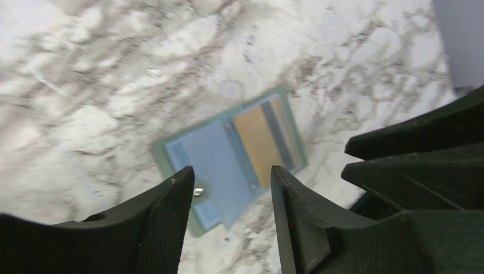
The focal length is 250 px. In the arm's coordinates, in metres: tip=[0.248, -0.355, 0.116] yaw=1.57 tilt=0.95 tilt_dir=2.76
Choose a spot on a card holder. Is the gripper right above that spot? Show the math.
Card holder: at (211, 157)
Spot straight below the gripper: (186, 158)
Error right in the image ≈ 0.025 m
Error up in the image ≈ 0.000 m
Image right, in the arm's axes = (cos(yaw), sin(yaw)) = (cos(1.57), sin(1.57)) = (0.001, 1.000)
Image up, in the arm's axes = (-sin(yaw), cos(yaw)) = (-1.000, 0.001)
Move = error right · image right + error up · image up = 0.025 · (0.001, 1.000) + 0.000 · (-1.000, 0.001) = (0.000, 0.025) m
Target = tip + move = (0.248, -0.355) + (0.000, 0.025) = (0.248, -0.330) m
Distance to move = √(0.000² + 0.025²) = 0.025 m
Lined up (within 0.02 m)? 0.025 ≥ 0.02, so no
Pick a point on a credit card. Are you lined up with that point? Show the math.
Credit card: at (258, 142)
Spot straight below the gripper: (186, 158)
Error right in the image ≈ 0.079 m
Error up in the image ≈ 0.014 m
Image right, in the arm's axes = (cos(yaw), sin(yaw)) = (cos(1.57), sin(1.57)) = (0.001, 1.000)
Image up, in the arm's axes = (-sin(yaw), cos(yaw)) = (-1.000, 0.001)
Move = error right · image right + error up · image up = 0.079 · (0.001, 1.000) + 0.014 · (-1.000, 0.001) = (-0.014, 0.079) m
Target = tip + move = (0.248, -0.355) + (-0.014, 0.079) = (0.234, -0.276) m
Distance to move = √((-0.014)² + 0.079²) = 0.080 m
Lined up (within 0.02 m)? 0.080 ≥ 0.02, so no
